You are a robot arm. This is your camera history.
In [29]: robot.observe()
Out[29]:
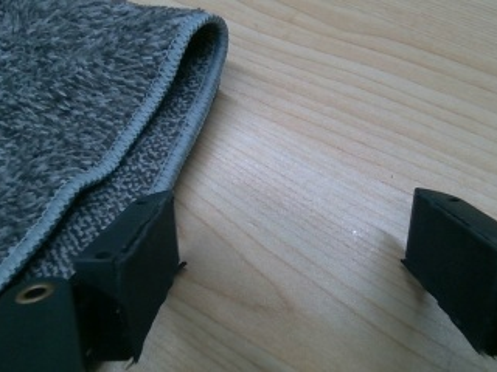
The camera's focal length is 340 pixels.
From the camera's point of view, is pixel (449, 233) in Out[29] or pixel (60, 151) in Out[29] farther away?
Pixel (60, 151) in Out[29].
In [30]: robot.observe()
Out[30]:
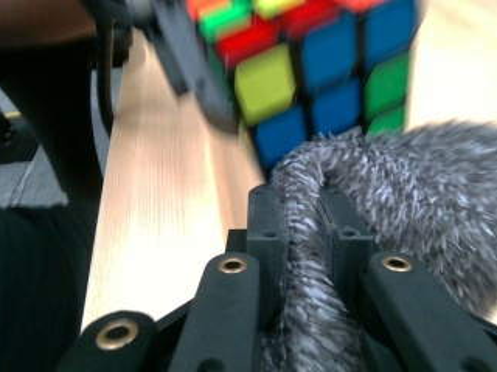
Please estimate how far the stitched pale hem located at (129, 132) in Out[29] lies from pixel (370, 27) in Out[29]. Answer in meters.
0.123 m.
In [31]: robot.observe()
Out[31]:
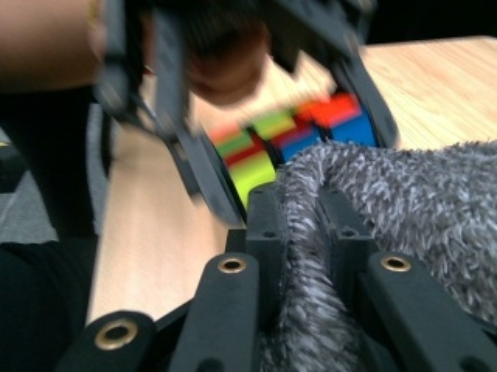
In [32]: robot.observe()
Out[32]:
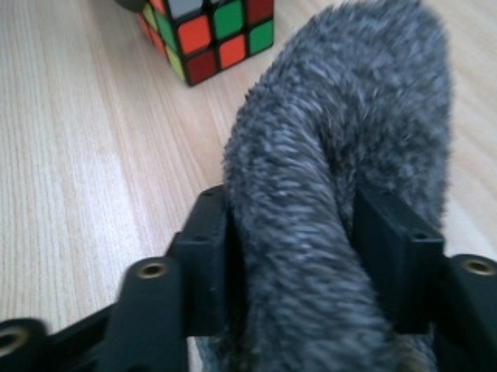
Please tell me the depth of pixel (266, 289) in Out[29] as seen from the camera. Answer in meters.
0.108 m.
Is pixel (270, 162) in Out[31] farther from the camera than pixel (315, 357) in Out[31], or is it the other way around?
Pixel (270, 162) in Out[31].
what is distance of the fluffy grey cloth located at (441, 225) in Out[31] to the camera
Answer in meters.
0.078 m.
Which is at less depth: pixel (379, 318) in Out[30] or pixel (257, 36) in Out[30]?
Pixel (379, 318) in Out[30].
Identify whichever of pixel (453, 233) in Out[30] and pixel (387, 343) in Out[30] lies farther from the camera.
Pixel (453, 233) in Out[30].
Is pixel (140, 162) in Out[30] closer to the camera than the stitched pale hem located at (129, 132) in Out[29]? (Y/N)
N.
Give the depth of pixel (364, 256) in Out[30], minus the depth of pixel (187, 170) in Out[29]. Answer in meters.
-0.062 m.
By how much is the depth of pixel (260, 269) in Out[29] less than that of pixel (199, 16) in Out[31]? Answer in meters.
0.027 m.
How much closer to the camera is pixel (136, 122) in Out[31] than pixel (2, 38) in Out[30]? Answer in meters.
0.148 m.
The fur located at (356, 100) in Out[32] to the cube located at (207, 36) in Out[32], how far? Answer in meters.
0.095 m.
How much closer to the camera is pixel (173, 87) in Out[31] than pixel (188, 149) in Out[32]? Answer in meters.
0.035 m.
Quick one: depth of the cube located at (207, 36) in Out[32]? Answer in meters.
0.160 m.
